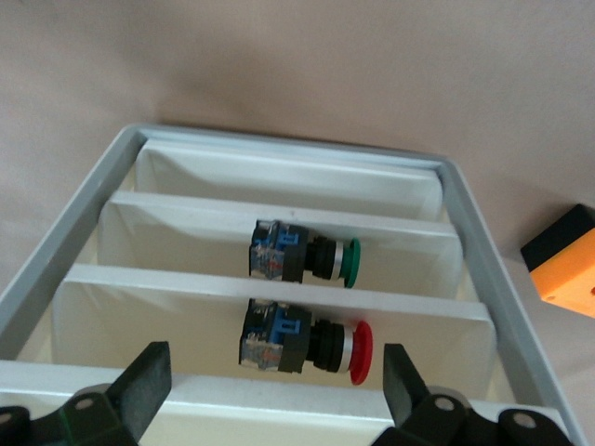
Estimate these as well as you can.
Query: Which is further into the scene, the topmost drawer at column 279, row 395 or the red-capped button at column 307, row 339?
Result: In this photo, of the topmost drawer at column 279, row 395 and the red-capped button at column 307, row 339, the more distant one is the red-capped button.
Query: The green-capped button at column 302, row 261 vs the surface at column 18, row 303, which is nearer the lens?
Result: Of the surface at column 18, row 303 and the green-capped button at column 302, row 261, the one nearer the lens is the surface at column 18, row 303.
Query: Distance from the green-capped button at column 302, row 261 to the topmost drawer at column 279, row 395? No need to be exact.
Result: Taking depth into account, the topmost drawer at column 279, row 395 and the green-capped button at column 302, row 261 are 4 inches apart.
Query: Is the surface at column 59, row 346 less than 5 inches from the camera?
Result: no
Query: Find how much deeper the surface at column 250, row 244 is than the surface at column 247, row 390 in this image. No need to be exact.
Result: The distance from the camera to the surface at column 250, row 244 minus the distance to the surface at column 247, row 390 comes out to 5 inches.
